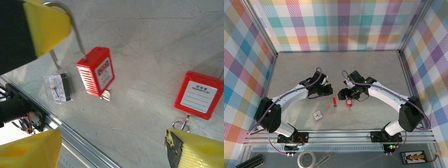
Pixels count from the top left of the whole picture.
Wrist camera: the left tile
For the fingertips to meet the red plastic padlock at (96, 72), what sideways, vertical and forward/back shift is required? Left by 2 cm, up by 2 cm, forward by 7 cm
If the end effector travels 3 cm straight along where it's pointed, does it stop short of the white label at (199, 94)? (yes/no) Yes
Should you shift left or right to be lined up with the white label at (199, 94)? Right
